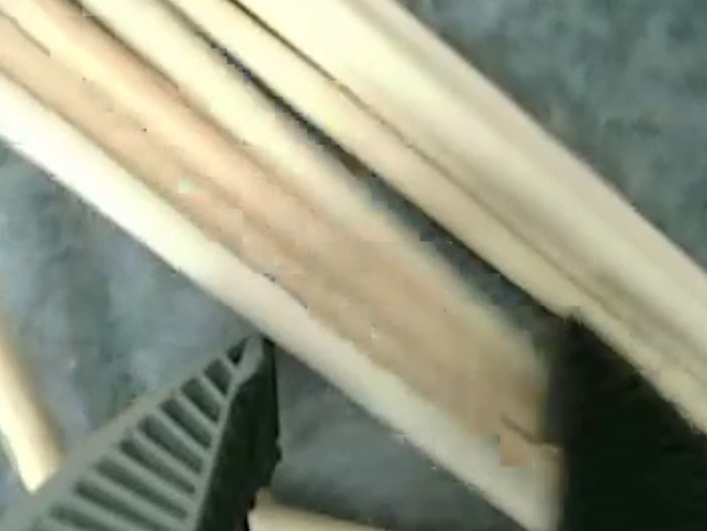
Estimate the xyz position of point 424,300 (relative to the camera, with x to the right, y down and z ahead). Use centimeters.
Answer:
(1.0, 0.5, 12.1)

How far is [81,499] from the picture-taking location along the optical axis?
0.094m

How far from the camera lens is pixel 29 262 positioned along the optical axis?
0.118m

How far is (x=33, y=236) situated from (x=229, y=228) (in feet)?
0.084

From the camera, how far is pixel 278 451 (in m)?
0.127

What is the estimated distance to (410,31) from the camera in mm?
109

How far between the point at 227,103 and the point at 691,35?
6.0 cm

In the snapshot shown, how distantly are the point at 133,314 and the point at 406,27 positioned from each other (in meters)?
0.052

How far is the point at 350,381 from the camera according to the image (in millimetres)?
120

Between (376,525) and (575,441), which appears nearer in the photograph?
(575,441)

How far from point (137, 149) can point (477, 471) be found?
0.205 ft

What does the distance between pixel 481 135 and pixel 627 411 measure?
1.47 inches

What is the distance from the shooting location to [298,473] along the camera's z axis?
0.434ft

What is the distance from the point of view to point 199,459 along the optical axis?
101 millimetres

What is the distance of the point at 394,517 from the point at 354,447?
0.014m

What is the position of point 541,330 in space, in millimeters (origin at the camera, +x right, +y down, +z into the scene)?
(27, 9, 128)

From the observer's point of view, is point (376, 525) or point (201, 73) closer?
point (201, 73)

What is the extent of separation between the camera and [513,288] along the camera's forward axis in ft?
0.411

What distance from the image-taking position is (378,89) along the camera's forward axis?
0.110 meters

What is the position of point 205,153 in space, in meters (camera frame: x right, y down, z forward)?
(-0.018, -0.014, 0.111)
